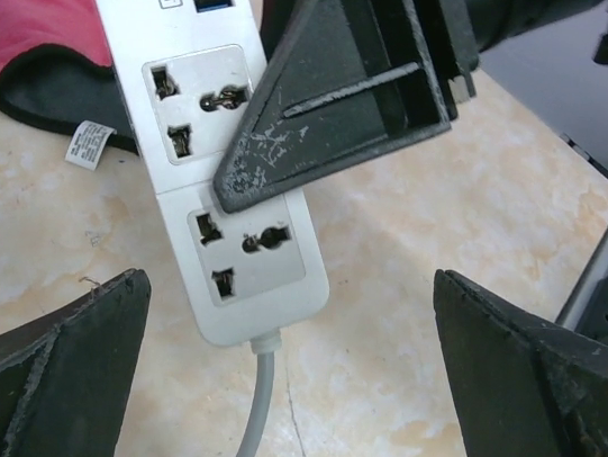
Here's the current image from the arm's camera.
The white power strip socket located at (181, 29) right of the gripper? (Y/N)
N
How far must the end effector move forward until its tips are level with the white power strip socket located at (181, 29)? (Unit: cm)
6.7
